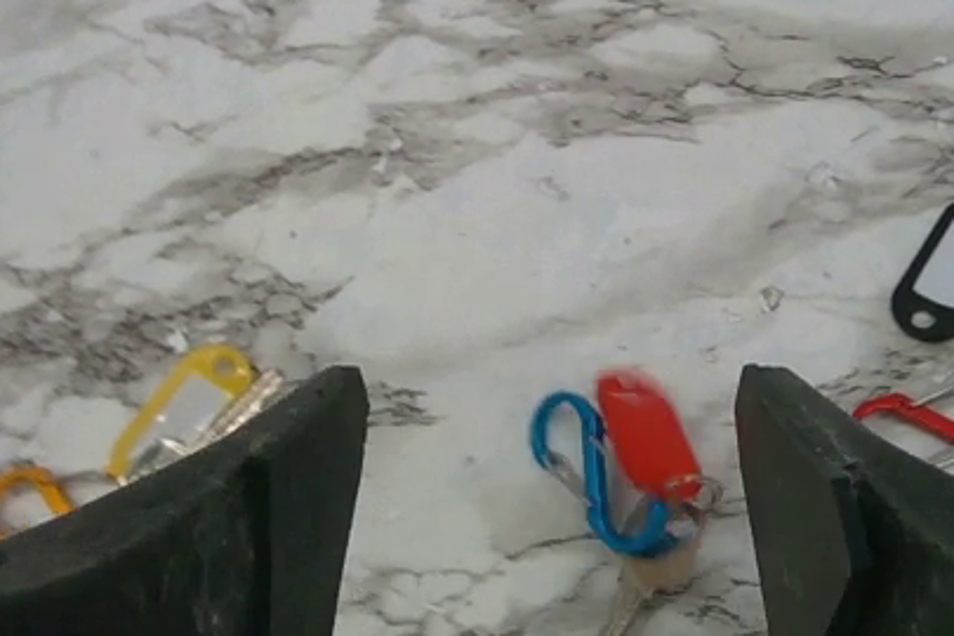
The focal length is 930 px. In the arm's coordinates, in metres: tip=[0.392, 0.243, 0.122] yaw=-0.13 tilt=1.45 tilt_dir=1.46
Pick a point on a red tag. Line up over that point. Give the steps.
Red tag: pixel (653, 453)
Spot straight below the gripper: (633, 557)
Gap right in the image ≈ 0.007 m
Gap up in the image ≈ 0.023 m
Image right, in the arm's axes = (cos(yaw), sin(yaw)) = (cos(-0.13), sin(-0.13)) = (0.992, -0.130)
Image up, in the arm's axes = (-sin(yaw), cos(yaw)) = (0.130, 0.992)
Move = gap right * image right + gap up * image up = 0.007 * (0.992, -0.130) + 0.023 * (0.130, 0.992) = (0.010, 0.022) m
Target = tip + move = (0.392, 0.243) + (0.010, 0.022) = (0.402, 0.265) m
Length of the move = sqrt(0.010^2 + 0.022^2) = 0.024 m
Lined up before the move (within 0.02 m)? 0.024 >= 0.02, so no
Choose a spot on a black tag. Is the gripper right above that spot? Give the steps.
Black tag: pixel (948, 279)
Spot straight below the gripper: (633, 557)
Gap right in the image ≈ 0.091 m
Gap up in the image ≈ 0.070 m
Image right, in the arm's axes = (cos(yaw), sin(yaw)) = (cos(-0.13), sin(-0.13)) = (0.992, -0.130)
Image up, in the arm's axes = (-sin(yaw), cos(yaw)) = (0.130, 0.992)
Move = gap right * image right + gap up * image up = 0.091 * (0.992, -0.130) + 0.070 * (0.130, 0.992) = (0.099, 0.058) m
Target = tip + move = (0.392, 0.243) + (0.099, 0.058) = (0.491, 0.301) m
Length of the move = sqrt(0.099^2 + 0.058^2) = 0.115 m
Lined up (within 0.02 m)? 0.115 >= 0.02, so no
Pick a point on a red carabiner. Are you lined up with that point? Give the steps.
Red carabiner: pixel (901, 406)
Spot straight below the gripper: (633, 557)
Gap right in the image ≈ 0.071 m
Gap up in the image ≈ 0.034 m
Image right, in the arm's axes = (cos(yaw), sin(yaw)) = (cos(-0.13), sin(-0.13)) = (0.992, -0.130)
Image up, in the arm's axes = (-sin(yaw), cos(yaw)) = (0.130, 0.992)
Move = gap right * image right + gap up * image up = 0.071 * (0.992, -0.130) + 0.034 * (0.130, 0.992) = (0.075, 0.024) m
Target = tip + move = (0.392, 0.243) + (0.075, 0.024) = (0.467, 0.267) m
Length of the move = sqrt(0.075^2 + 0.024^2) = 0.079 m
Lined up (within 0.02 m)? 0.079 >= 0.02, so no
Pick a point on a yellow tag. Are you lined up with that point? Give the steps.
Yellow tag: pixel (208, 378)
Spot straight below the gripper: (633, 557)
Gap right in the image ≈ -0.126 m
Gap up in the image ≈ 0.058 m
Image right, in the arm's axes = (cos(yaw), sin(yaw)) = (cos(-0.13), sin(-0.13)) = (0.992, -0.130)
Image up, in the arm's axes = (-sin(yaw), cos(yaw)) = (0.130, 0.992)
Move = gap right * image right + gap up * image up = -0.126 * (0.992, -0.130) + 0.058 * (0.130, 0.992) = (-0.117, 0.074) m
Target = tip + move = (0.392, 0.243) + (-0.117, 0.074) = (0.275, 0.317) m
Length of the move = sqrt((-0.117)^2 + 0.074^2) = 0.138 m
Lined up (within 0.02 m)? 0.138 >= 0.02, so no
